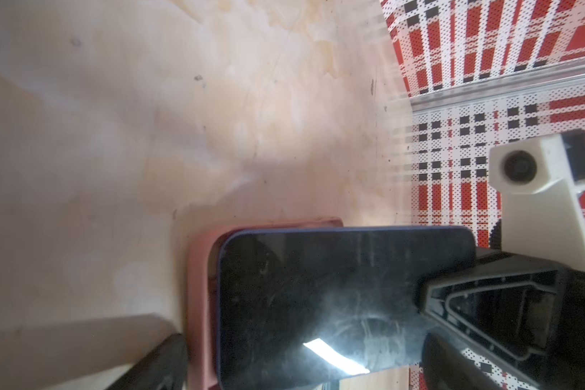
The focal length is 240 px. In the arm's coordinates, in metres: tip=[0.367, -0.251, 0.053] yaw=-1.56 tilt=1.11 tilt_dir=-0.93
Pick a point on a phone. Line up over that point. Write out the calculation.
Phone: pixel (321, 319)
Going straight down, the gripper lands at: (258, 338)
Error right in the image ≈ 0.023 m
Error up in the image ≈ 0.004 m
Image right, in the arm's axes = (cos(yaw), sin(yaw)) = (cos(-1.56), sin(-1.56)) = (0.011, -1.000)
Image up, in the arm's axes = (-sin(yaw), cos(yaw)) = (1.000, 0.011)
Move = error right × image right + error up × image up = 0.023 × (0.011, -1.000) + 0.004 × (1.000, 0.011) = (0.004, -0.023) m
Goal = tip + move = (0.367, -0.251) + (0.004, -0.023) = (0.371, -0.274) m
Length of the move = √(0.004² + (-0.023)²) = 0.023 m
Lined up before the move (within 0.02 m)? 0.023 ≥ 0.02, so no
